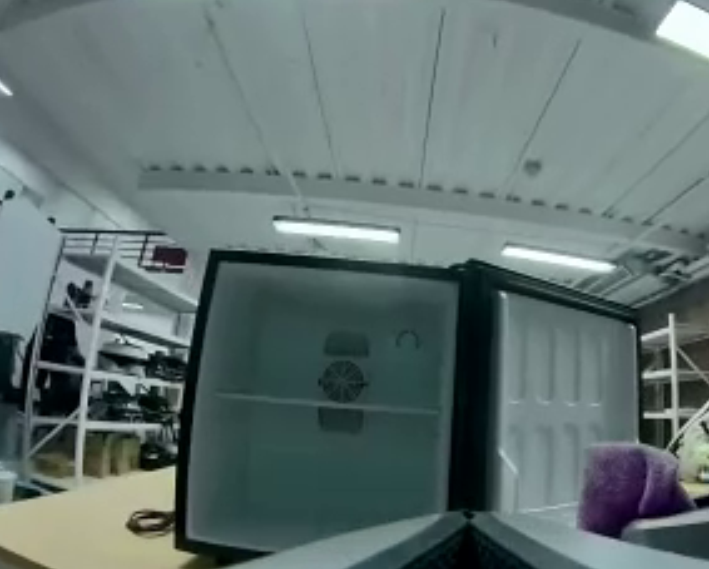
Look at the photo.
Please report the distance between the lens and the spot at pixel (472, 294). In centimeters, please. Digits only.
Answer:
51.6
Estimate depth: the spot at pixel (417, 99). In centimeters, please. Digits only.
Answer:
233.0
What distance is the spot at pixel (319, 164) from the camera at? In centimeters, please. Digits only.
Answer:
322.2
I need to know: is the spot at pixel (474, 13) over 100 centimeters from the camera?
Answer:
yes
